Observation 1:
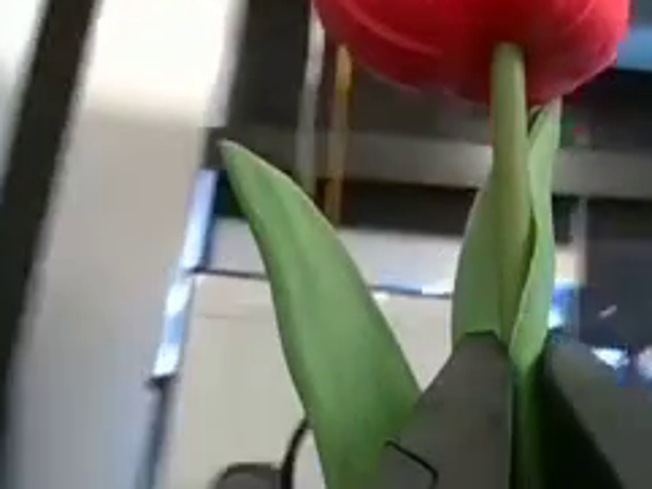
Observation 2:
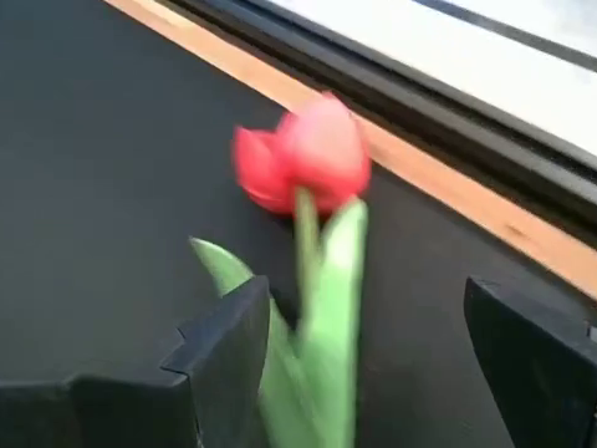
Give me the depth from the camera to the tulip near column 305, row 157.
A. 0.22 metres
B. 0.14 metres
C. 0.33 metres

B. 0.14 metres

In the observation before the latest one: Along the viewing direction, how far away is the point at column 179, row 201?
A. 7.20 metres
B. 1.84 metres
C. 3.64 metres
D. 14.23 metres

C. 3.64 metres

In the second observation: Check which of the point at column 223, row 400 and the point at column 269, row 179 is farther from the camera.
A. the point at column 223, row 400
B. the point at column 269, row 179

B. the point at column 269, row 179

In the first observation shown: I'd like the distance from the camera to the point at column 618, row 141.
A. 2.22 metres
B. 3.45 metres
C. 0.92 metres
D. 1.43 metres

B. 3.45 metres

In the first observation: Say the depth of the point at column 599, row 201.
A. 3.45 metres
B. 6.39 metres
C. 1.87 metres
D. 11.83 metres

A. 3.45 metres

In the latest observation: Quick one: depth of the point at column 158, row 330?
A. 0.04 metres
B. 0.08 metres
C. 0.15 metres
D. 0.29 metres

C. 0.15 metres

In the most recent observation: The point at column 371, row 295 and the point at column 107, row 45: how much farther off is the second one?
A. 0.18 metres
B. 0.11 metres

B. 0.11 metres

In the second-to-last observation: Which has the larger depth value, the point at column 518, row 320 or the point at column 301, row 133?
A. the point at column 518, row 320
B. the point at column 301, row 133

B. the point at column 301, row 133

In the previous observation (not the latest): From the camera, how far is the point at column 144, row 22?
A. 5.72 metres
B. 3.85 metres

B. 3.85 metres

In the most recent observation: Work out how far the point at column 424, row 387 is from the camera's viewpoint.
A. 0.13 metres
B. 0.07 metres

A. 0.13 metres

